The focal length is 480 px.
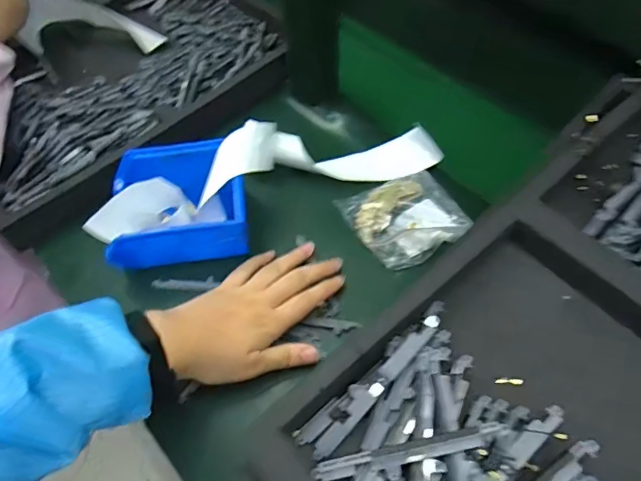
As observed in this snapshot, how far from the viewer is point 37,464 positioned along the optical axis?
0.900ft

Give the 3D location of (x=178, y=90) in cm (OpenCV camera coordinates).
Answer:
(-17.6, -18.6, 59.2)

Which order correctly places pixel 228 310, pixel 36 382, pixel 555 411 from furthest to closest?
pixel 228 310, pixel 36 382, pixel 555 411

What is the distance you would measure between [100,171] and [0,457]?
339 millimetres

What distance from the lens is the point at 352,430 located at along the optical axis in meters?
0.248

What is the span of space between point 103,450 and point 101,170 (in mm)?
818

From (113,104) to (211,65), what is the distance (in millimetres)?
131

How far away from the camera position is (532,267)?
0.973ft

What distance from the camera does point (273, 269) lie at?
0.450 metres

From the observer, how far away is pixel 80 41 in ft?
2.154

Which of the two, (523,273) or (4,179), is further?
(4,179)

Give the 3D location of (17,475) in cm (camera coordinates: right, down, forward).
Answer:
(-17.0, 13.2, 26.7)

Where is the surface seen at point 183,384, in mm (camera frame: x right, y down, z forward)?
(-120, 126, 416)

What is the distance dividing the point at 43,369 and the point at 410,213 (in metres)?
0.352

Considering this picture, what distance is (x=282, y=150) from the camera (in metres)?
0.515

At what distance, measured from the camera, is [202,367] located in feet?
1.205

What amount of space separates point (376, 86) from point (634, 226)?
1.311 feet

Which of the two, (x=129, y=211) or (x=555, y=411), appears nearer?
(x=555, y=411)

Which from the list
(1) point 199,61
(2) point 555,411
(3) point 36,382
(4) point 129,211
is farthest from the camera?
(1) point 199,61

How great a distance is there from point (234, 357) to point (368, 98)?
0.384 m

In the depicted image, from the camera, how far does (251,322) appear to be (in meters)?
0.401

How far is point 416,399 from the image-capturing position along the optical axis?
247 mm

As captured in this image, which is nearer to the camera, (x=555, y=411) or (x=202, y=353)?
(x=555, y=411)
